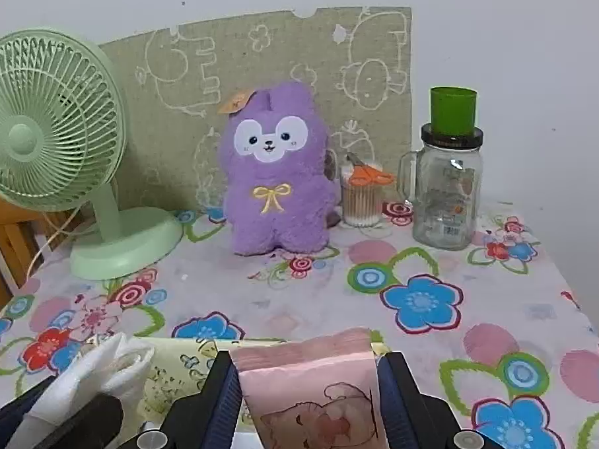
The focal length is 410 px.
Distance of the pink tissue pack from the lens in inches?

Maybe 4.4 inches.

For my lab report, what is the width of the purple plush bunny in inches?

The purple plush bunny: about 4.7 inches.

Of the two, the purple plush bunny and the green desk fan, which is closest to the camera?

The nearer one is the green desk fan.

